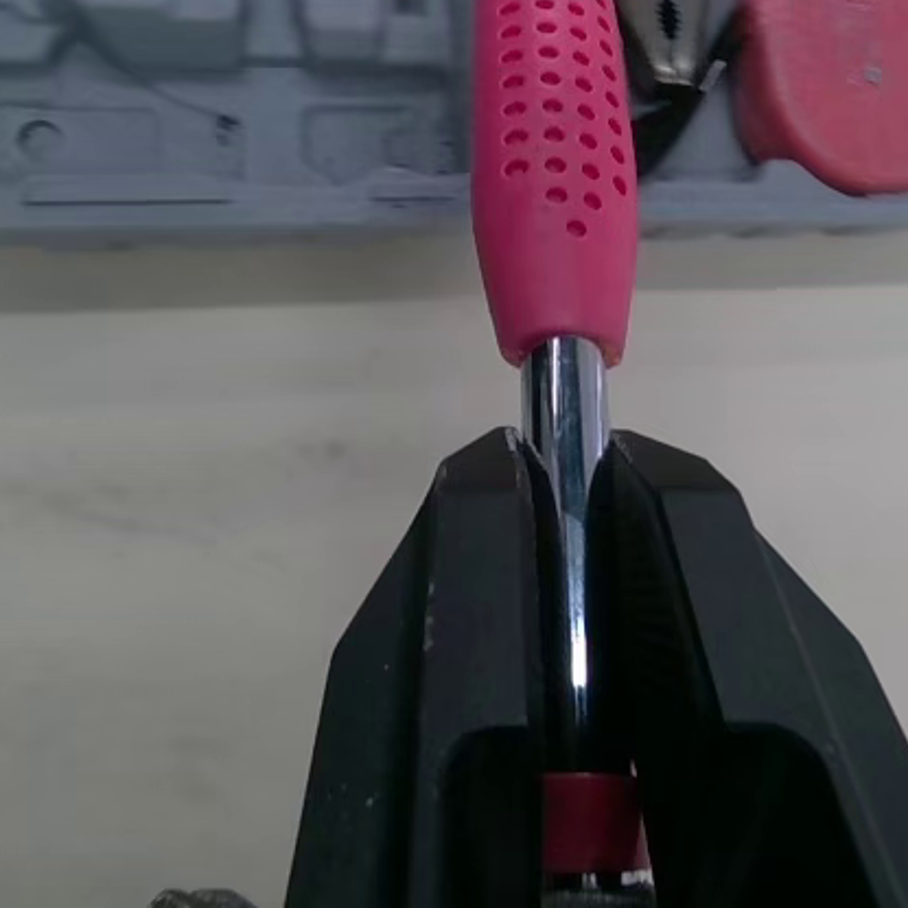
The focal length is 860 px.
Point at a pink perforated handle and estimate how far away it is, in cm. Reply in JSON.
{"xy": [552, 141], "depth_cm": 10.6}
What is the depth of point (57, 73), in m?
0.158
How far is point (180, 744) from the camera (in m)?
0.152
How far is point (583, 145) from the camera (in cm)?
10.5
